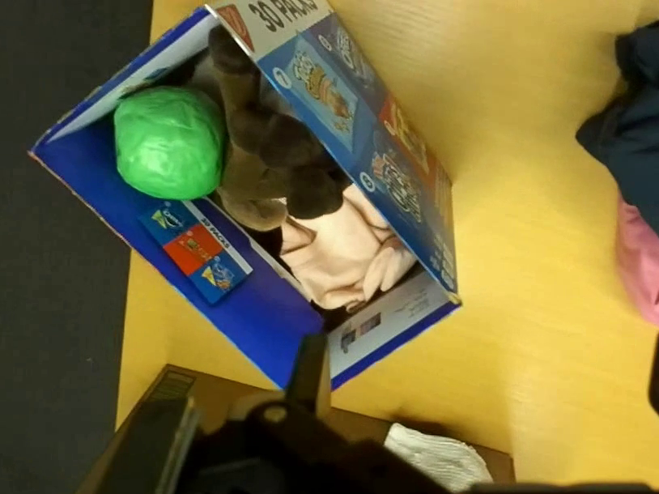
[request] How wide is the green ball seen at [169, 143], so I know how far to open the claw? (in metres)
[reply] Roughly 0.068 m.
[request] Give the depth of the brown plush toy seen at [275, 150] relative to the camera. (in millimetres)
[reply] It's roughly 347 mm from the lens.
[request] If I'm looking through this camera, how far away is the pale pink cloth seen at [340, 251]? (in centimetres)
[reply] 49.8 cm.
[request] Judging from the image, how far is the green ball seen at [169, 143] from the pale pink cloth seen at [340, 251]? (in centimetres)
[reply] Just about 16.6 cm.
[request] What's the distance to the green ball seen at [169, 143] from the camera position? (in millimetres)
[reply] 379 mm.
